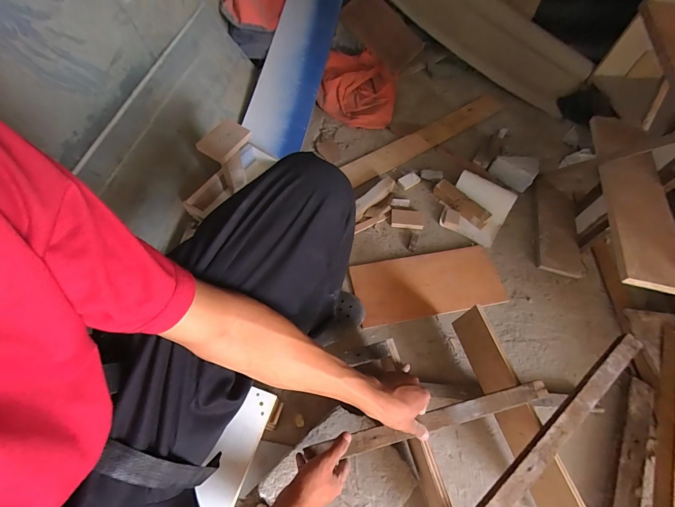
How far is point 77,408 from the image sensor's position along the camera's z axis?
263 millimetres

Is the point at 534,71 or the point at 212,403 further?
the point at 534,71

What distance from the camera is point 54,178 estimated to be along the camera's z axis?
0.641 feet

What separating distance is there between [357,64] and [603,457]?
145.3 centimetres

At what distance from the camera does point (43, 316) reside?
0.213 m

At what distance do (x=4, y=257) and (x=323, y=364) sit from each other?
0.299 meters

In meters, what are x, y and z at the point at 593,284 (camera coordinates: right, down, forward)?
(0.726, 0.089, 0.866)

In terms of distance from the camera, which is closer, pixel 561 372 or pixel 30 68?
pixel 30 68

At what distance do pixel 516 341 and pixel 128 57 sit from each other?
1.212m

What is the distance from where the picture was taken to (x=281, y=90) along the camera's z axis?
111.4cm

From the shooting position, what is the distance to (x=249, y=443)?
0.468 m

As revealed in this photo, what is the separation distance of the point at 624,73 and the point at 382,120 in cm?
104.5

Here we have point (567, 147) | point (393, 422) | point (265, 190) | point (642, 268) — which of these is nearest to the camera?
point (265, 190)

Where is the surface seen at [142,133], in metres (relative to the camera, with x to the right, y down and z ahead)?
(-0.499, -0.308, 0.785)

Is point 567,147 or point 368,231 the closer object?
point 368,231

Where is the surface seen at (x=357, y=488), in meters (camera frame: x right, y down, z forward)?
(0.037, 0.427, 0.557)

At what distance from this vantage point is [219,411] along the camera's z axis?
0.368 meters

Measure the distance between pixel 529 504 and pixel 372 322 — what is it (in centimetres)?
47.0

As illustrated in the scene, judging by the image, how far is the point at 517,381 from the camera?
1.843 ft

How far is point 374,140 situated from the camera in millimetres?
1135

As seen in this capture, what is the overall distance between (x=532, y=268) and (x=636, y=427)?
40.5 cm

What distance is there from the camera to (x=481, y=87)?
4.528ft

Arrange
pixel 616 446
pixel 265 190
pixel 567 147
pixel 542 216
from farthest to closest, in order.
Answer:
pixel 567 147 → pixel 542 216 → pixel 616 446 → pixel 265 190
